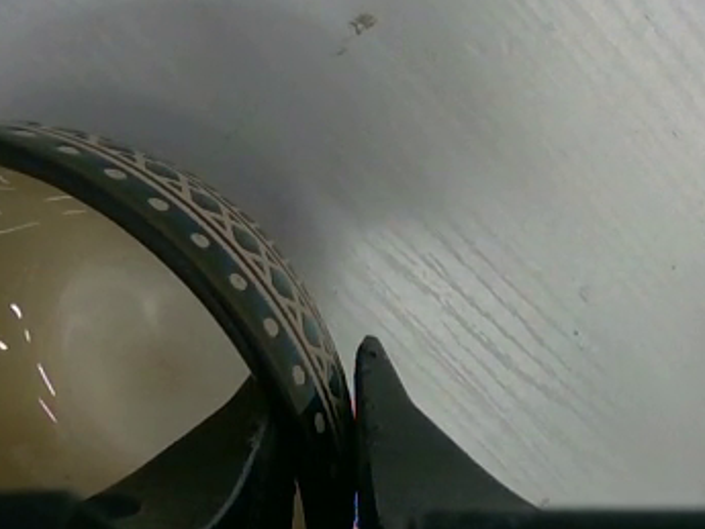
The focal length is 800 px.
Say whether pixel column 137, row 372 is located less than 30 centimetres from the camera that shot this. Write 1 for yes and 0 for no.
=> 1
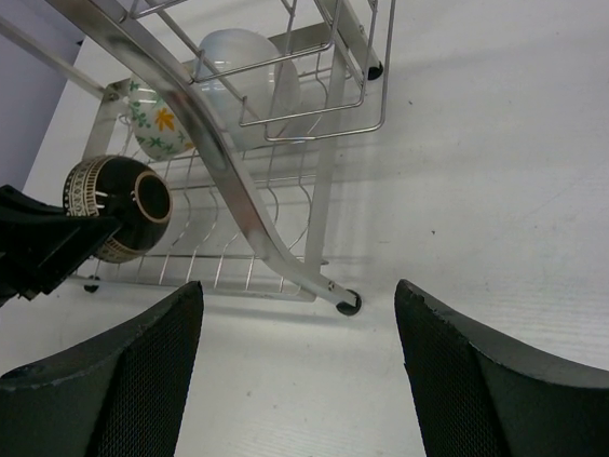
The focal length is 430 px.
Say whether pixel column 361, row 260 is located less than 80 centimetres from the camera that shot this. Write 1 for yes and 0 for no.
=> 1
